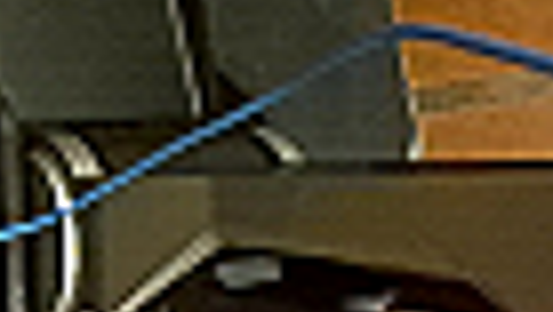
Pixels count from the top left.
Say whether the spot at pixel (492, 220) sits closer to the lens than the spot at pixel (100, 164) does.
yep

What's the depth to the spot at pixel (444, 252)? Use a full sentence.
The estimated depth of the spot at pixel (444, 252) from the camera is 26 cm.

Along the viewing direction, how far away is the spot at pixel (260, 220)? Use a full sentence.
The spot at pixel (260, 220) sits 32 cm from the camera.

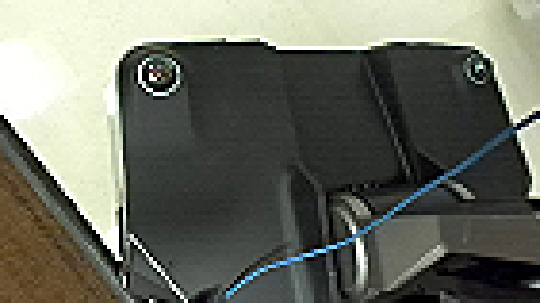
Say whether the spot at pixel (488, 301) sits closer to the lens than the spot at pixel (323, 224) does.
yep

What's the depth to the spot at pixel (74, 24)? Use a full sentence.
The estimated depth of the spot at pixel (74, 24) from the camera is 70 cm.

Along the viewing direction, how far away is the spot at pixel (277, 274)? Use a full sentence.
The spot at pixel (277, 274) sits 41 cm from the camera.

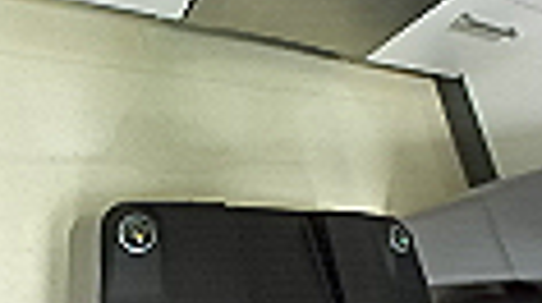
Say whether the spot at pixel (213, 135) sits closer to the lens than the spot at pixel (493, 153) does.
yep

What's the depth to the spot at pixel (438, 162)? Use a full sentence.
The estimated depth of the spot at pixel (438, 162) from the camera is 155 cm.

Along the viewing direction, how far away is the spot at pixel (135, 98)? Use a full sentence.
The spot at pixel (135, 98) sits 99 cm from the camera.

